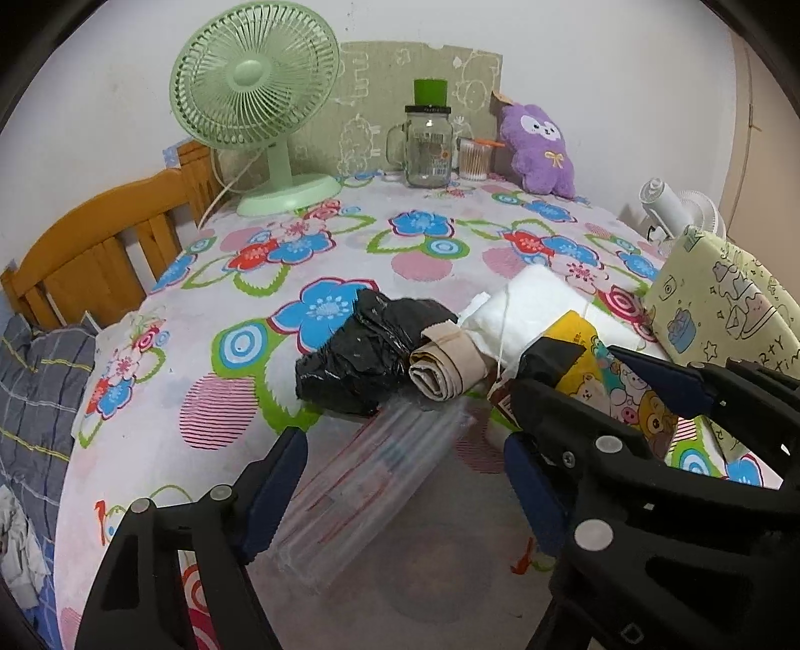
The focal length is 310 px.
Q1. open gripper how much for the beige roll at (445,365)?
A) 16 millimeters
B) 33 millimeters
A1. B

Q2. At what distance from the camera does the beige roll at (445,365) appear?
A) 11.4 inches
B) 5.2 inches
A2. B

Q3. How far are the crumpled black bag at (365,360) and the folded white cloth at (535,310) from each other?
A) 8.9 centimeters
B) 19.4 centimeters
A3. A

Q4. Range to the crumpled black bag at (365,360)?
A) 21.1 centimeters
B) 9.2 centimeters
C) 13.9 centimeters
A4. C

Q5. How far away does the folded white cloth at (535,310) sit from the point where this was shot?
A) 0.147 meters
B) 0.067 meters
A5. A

